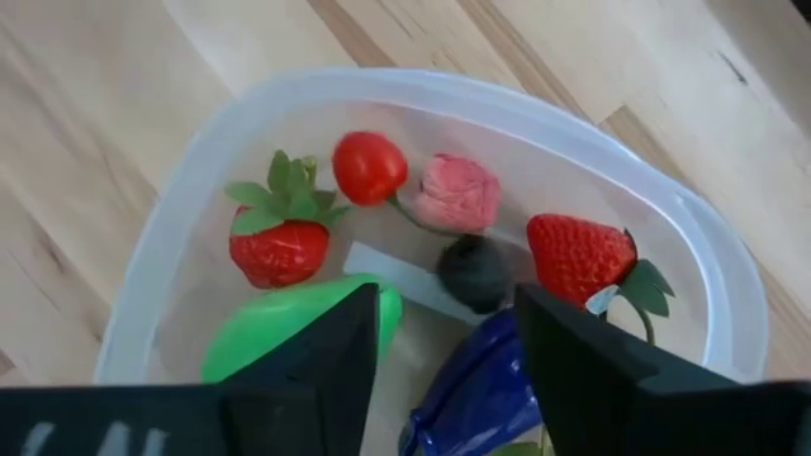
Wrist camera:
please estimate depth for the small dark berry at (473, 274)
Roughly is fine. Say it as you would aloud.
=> Fourteen centimetres
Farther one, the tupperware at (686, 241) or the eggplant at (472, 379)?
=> The tupperware
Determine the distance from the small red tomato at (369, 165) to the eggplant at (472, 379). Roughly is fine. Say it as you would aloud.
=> Seven centimetres
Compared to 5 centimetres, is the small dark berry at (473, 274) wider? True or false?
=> False
